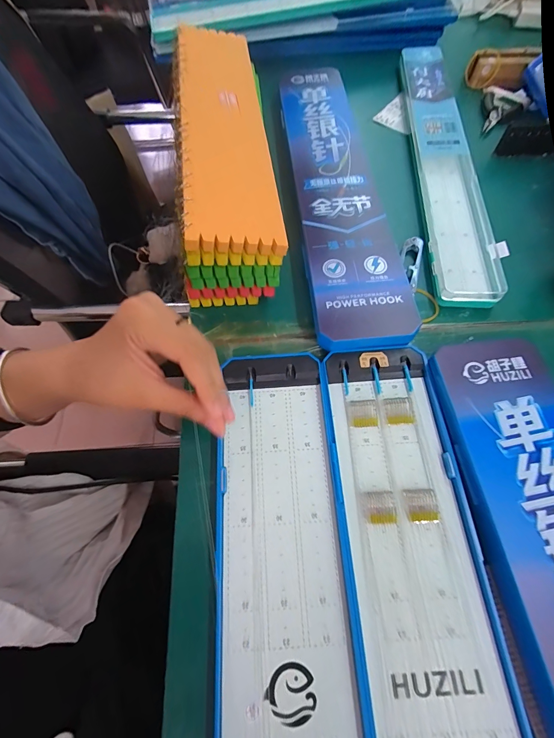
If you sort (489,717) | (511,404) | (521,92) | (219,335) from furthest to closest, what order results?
(521,92)
(219,335)
(511,404)
(489,717)

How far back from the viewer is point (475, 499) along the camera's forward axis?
0.23 m

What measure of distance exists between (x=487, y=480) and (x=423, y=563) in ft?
0.24

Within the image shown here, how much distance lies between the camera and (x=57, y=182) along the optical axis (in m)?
0.50

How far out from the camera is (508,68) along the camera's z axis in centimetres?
46.6

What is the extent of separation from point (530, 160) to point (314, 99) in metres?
0.29

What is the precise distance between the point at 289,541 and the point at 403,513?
84 millimetres

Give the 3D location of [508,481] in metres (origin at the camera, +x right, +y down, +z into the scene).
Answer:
(0.159, 0.077, 0.227)

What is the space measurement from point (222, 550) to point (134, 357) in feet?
0.48

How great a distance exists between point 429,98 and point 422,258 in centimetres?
27.9

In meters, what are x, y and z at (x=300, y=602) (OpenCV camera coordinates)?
(0.015, 0.152, 0.215)

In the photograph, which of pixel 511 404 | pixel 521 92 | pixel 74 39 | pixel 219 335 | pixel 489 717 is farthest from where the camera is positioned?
pixel 74 39

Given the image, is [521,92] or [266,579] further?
[521,92]

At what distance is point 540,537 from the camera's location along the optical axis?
0.21 m

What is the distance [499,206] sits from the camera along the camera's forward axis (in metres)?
0.44

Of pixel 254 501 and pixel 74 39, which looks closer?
pixel 254 501

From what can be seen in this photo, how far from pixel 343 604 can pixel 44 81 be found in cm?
96.6

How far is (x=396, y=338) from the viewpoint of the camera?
0.914 ft

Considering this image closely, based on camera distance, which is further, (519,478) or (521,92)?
(521,92)

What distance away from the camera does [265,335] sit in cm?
30.3

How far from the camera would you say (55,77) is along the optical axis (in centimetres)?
63.9

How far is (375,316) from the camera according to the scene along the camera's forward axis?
0.28 m

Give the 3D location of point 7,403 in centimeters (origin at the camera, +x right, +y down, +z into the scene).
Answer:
(-20.7, 2.6, 25.3)
